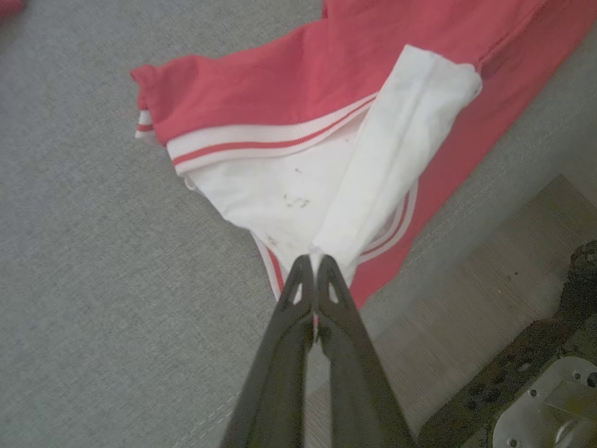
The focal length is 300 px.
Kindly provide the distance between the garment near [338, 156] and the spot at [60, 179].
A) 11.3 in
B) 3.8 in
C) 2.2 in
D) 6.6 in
D
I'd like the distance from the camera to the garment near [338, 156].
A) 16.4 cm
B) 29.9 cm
A
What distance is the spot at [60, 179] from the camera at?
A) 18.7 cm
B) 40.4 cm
A
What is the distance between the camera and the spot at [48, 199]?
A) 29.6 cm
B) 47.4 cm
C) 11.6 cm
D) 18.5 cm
D
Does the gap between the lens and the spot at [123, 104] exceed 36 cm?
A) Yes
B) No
B
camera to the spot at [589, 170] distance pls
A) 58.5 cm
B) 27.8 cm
A
